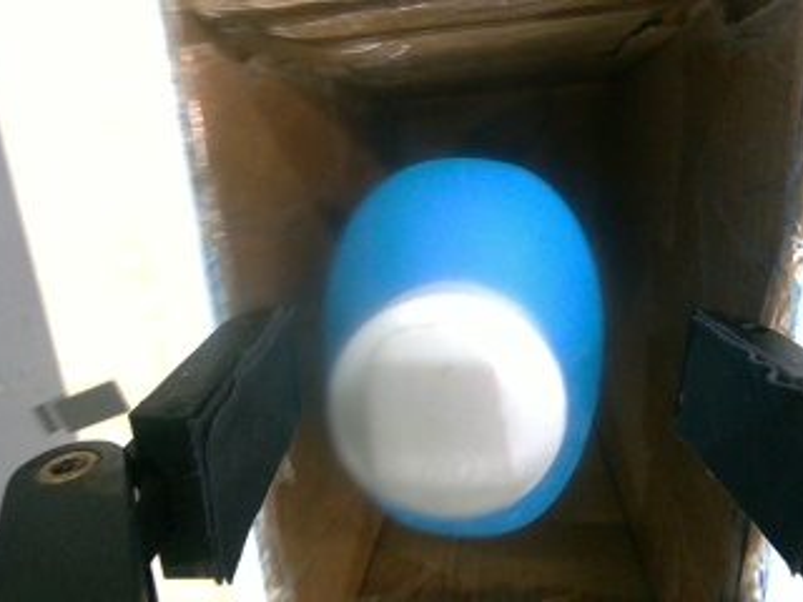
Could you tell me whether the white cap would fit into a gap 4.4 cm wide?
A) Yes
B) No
A
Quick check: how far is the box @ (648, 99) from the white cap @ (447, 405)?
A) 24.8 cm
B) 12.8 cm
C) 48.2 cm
B
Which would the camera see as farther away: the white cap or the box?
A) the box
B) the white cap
A
